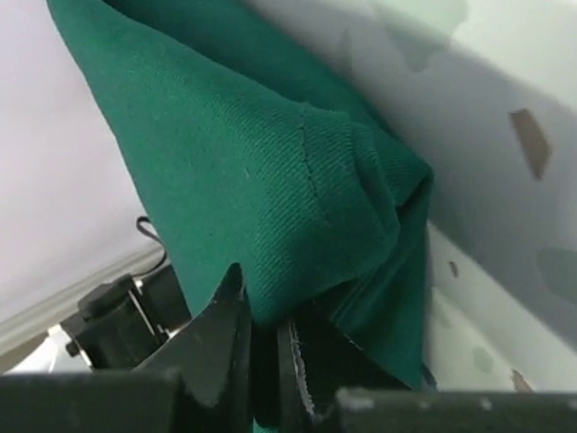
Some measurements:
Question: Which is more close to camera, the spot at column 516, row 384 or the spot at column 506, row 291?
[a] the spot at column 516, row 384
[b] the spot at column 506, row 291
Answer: [a]

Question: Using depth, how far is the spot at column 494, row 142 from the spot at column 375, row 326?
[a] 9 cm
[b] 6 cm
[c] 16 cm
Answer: [b]

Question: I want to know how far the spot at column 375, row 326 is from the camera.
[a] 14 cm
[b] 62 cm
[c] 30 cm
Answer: [a]

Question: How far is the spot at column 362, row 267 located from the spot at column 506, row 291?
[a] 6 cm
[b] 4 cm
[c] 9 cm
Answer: [b]

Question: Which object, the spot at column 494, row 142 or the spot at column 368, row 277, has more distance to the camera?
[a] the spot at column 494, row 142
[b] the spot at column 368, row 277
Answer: [b]

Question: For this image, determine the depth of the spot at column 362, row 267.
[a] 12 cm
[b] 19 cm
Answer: [a]

